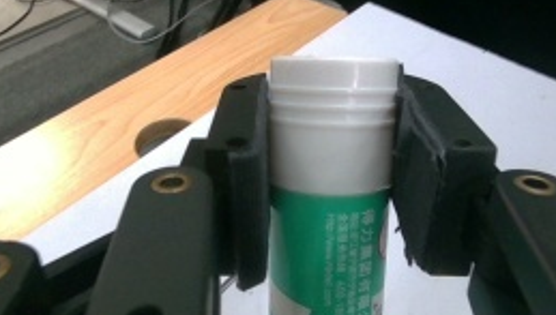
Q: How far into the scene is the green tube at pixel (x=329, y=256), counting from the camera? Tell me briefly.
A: 9.5 cm.
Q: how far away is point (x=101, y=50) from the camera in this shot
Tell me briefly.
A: About 148.1 cm from the camera.
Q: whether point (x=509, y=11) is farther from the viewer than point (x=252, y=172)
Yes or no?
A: Yes.
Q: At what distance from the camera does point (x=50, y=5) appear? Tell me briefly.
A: 164.2 cm or so.
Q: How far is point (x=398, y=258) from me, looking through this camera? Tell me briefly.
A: Roughly 25.7 cm.
